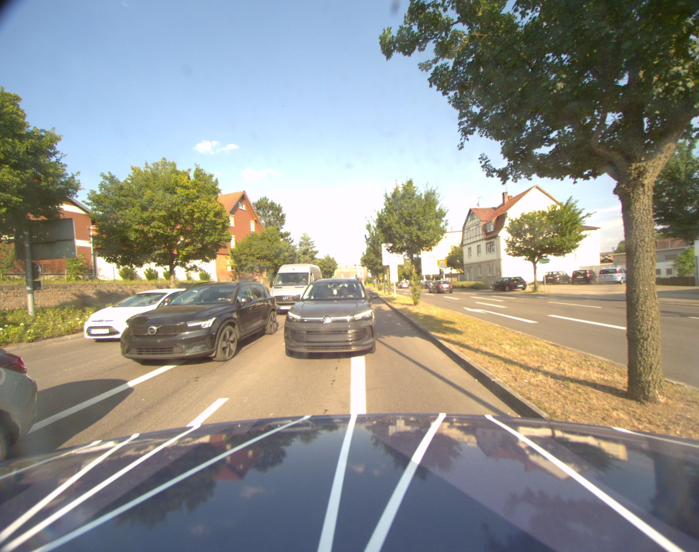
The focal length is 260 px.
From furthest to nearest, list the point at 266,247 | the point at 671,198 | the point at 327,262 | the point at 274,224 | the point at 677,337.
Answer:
the point at 327,262
the point at 274,224
the point at 266,247
the point at 671,198
the point at 677,337

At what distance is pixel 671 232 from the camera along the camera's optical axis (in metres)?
12.0

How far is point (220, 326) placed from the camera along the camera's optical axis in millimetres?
5128

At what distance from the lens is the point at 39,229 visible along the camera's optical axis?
350 inches

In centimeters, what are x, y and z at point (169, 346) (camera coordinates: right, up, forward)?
(-305, -120, 447)

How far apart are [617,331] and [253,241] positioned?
2478 centimetres

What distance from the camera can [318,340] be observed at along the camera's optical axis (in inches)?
181

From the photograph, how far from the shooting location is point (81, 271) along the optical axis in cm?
2005

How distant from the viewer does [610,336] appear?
662 centimetres

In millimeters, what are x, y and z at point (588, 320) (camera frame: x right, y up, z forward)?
(8545, -1579, 9128)

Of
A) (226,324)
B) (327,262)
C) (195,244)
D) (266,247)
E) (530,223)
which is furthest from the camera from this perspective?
(327,262)

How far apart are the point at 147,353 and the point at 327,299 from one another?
3.99 m

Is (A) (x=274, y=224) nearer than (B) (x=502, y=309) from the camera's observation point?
No

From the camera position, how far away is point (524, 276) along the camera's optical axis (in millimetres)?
32087

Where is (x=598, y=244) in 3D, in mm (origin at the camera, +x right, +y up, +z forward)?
(64710, 8220, 66768)

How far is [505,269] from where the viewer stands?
3213cm

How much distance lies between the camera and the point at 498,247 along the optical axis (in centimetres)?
3287

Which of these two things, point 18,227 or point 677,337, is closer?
point 677,337

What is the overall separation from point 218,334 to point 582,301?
18.7m

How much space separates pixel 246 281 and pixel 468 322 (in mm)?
33854

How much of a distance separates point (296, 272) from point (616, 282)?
28.9 m

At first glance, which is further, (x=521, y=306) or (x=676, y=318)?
(x=521, y=306)

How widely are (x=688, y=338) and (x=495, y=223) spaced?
31.1 metres
